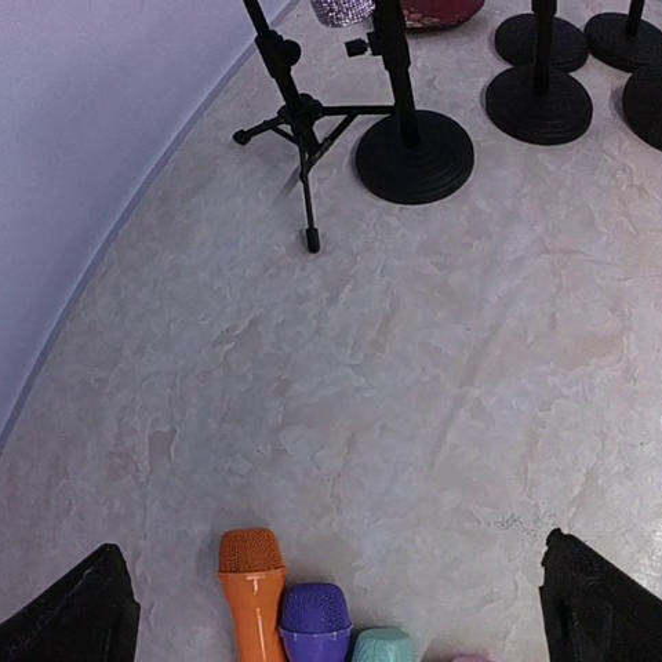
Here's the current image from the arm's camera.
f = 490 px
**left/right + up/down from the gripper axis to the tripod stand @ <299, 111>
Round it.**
left by 3 centimetres / up by 9 centimetres

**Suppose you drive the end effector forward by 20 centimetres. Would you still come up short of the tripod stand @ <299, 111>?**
yes

